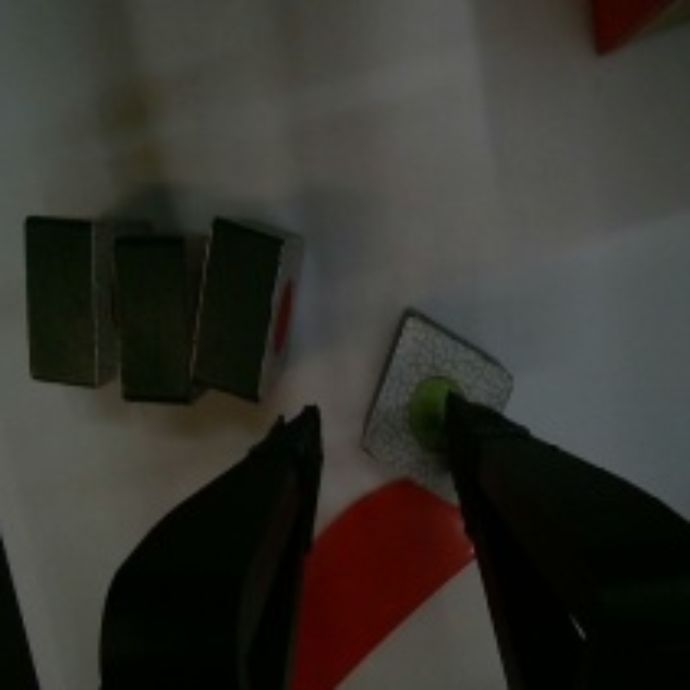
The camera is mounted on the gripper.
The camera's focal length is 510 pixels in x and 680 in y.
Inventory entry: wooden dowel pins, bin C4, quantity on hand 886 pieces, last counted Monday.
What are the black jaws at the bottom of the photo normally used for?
They are used for gripping and picking up objects.

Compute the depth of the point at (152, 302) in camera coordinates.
15.4cm

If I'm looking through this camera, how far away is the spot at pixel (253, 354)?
15.3cm

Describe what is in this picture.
Black gripper jaws reach over a pale surface with three dark blocks in a row, a grey crackle-patterned piece with a green spot, and some red items.

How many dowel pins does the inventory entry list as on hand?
The entry lists 886 pieces on hand.

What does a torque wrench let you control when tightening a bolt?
It lets you control how much turning force is applied to the bolt.

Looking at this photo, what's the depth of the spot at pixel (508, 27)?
16.7cm

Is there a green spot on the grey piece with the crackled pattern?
Yes, there is.

